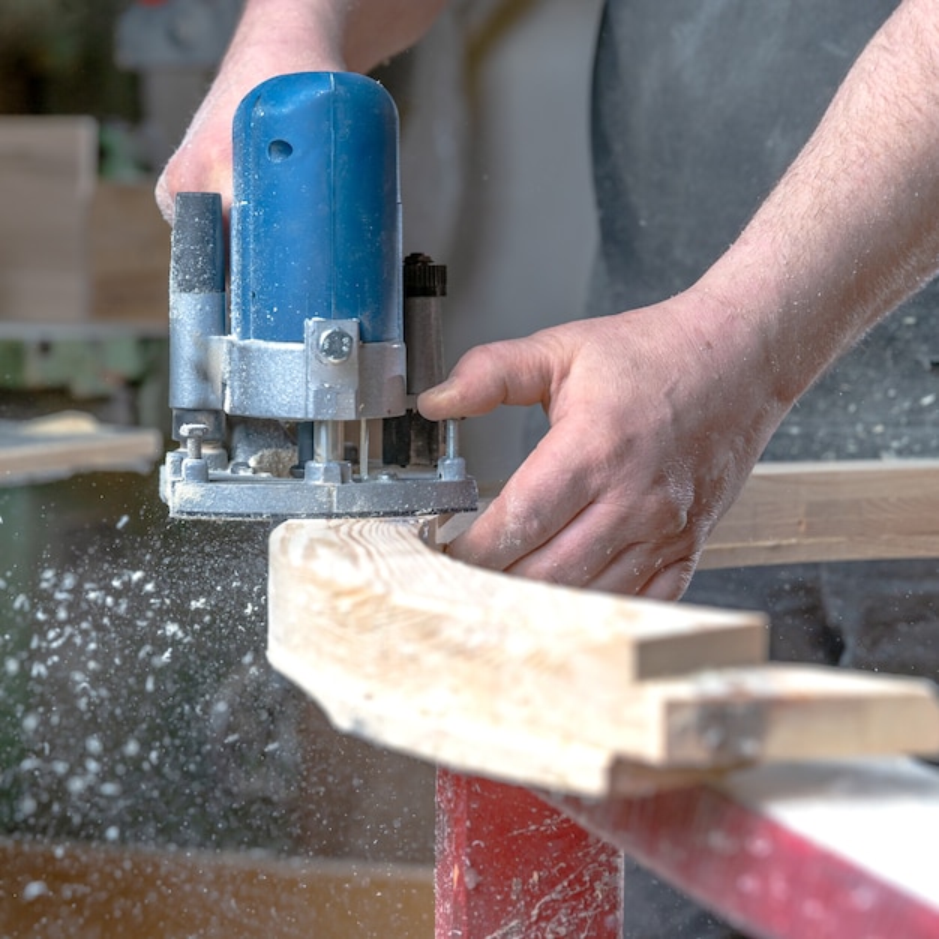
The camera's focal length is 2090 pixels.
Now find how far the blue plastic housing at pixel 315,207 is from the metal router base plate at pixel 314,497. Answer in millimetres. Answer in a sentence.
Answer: The direct distance between the metal router base plate at pixel 314,497 and the blue plastic housing at pixel 315,207 works out to 149 mm.
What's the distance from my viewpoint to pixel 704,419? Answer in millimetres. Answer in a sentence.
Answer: The camera sees pixel 704,419 at a depth of 1132 mm.
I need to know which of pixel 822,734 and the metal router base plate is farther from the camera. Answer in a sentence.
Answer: From the camera's viewpoint, the farther of pixel 822,734 and the metal router base plate is the metal router base plate.
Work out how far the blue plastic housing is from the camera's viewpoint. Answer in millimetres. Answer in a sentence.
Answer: The picture puts the blue plastic housing at a depth of 1058 mm.
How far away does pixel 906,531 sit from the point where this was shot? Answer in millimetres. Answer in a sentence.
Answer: Pixel 906,531 is at a depth of 1605 mm.
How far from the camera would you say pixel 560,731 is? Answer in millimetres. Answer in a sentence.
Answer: Pixel 560,731 lies at roughly 796 mm from the camera.
